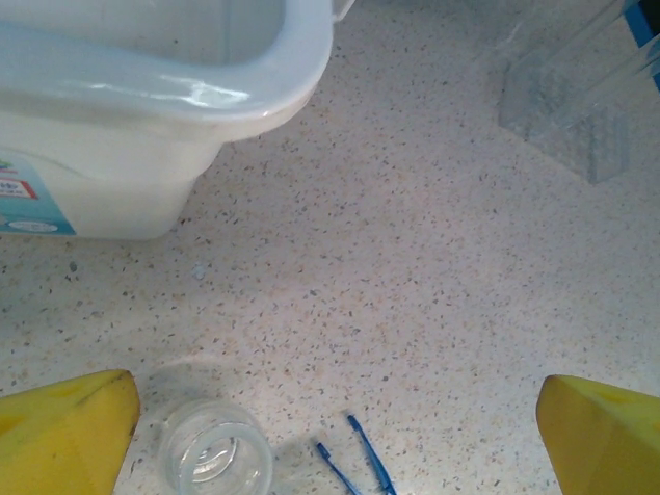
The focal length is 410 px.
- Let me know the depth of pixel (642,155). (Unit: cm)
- 48.4 centimetres
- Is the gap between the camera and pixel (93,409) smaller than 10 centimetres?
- yes
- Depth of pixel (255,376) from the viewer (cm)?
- 23.4 centimetres
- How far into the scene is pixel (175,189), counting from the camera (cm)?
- 15.4 centimetres
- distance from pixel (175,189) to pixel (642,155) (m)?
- 0.556 metres
